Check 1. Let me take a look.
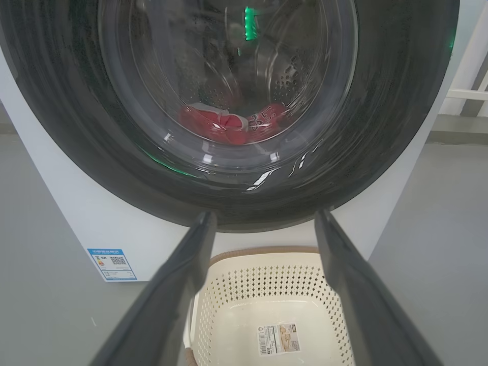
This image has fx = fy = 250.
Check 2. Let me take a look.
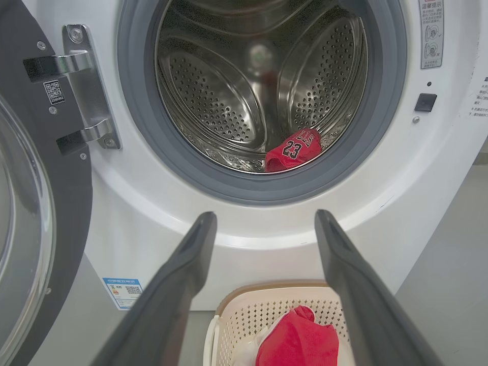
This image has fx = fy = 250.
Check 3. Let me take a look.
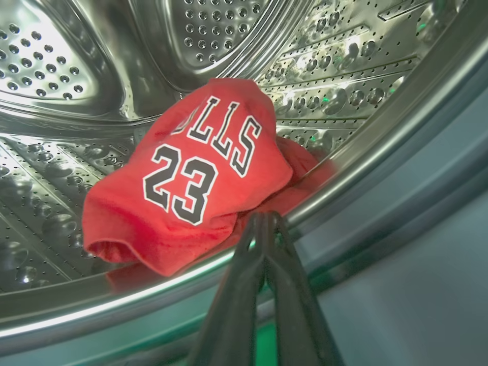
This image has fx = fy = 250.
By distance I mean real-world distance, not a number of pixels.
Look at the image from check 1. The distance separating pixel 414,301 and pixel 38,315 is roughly 798 mm.
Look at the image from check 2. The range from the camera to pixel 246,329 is 481 mm.
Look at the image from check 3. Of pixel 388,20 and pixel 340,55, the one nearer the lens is pixel 388,20.
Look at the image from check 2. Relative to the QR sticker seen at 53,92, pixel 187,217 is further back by 166 mm.
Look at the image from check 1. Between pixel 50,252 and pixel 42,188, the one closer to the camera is pixel 50,252.
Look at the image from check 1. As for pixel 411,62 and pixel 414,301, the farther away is pixel 414,301.
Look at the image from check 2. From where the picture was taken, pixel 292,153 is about 410 mm away.
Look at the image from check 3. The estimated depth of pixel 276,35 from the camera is 286 mm.
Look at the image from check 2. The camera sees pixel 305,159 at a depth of 410 mm.
